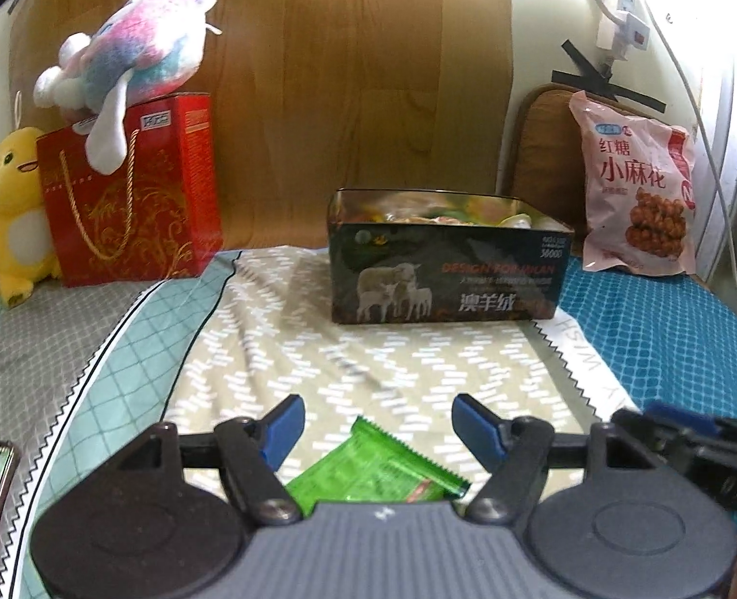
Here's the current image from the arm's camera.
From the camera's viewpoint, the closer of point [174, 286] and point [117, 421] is point [117, 421].
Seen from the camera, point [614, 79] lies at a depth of 36 cm.
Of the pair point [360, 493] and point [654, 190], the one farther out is point [654, 190].
